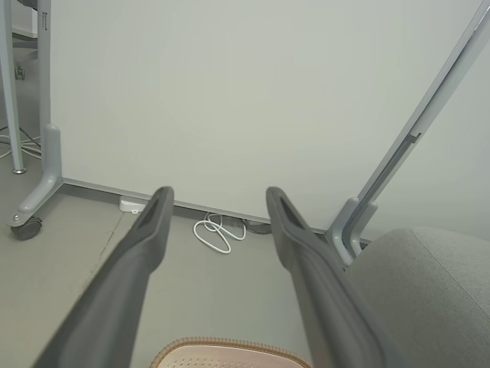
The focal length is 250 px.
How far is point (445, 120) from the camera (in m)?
0.71
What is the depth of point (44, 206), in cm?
72.9
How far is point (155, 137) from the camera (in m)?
0.70
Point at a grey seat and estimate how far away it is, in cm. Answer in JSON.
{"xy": [457, 290], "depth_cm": 42.3}
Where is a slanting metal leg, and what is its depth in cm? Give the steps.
Position in the image: (51, 182)
Endpoints: (27, 220), (60, 136)
Size in the image = √((60 - 27)² + (220 - 136)²) = 90 px
Real size ≈ 23.8 cm
Distance from the camera = focal length × real size / size in the image = 250 × 23.8 / 90 = 66.1 cm
